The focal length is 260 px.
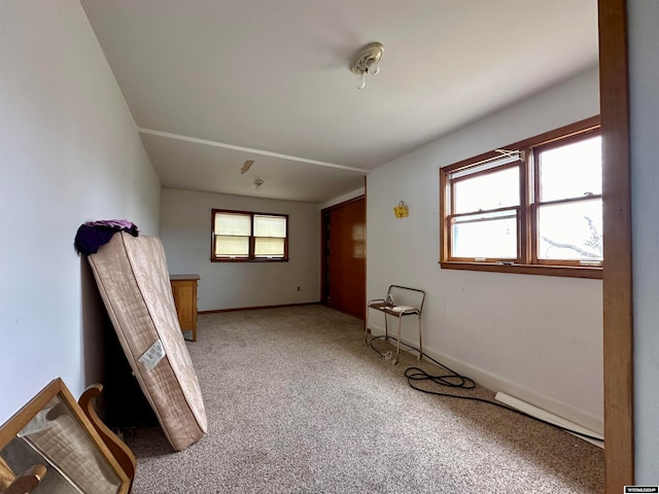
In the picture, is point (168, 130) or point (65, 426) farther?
point (168, 130)

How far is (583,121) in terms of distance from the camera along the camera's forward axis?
1.70 meters

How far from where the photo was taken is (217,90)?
187cm

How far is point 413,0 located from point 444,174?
5.69 ft

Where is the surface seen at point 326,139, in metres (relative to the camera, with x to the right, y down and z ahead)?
(-0.03, -1.13, 2.71)

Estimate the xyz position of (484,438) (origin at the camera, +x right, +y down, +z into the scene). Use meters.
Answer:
(0.98, 1.21, 1.62)

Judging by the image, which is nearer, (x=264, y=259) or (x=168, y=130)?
(x=168, y=130)

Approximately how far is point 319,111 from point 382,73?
0.64 metres

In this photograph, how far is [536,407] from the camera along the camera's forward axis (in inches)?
75.5

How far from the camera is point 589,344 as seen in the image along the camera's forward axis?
168 centimetres

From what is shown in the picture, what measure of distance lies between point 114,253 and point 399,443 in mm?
1976

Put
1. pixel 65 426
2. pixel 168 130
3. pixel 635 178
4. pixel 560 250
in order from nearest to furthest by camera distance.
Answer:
pixel 635 178 < pixel 65 426 < pixel 560 250 < pixel 168 130

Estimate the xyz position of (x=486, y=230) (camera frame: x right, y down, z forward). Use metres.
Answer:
(1.45, -0.16, 2.38)

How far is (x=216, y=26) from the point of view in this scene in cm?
135

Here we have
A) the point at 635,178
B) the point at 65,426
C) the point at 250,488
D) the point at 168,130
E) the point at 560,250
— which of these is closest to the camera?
the point at 635,178

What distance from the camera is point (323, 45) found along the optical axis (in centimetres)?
148

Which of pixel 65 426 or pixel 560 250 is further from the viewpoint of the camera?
pixel 560 250

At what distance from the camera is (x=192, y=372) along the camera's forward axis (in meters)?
1.87

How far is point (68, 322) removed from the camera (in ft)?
3.86

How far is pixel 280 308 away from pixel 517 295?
4378 mm

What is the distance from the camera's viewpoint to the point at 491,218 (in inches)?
91.5

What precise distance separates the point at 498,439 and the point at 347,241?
379 centimetres

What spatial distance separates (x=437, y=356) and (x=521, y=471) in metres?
1.33
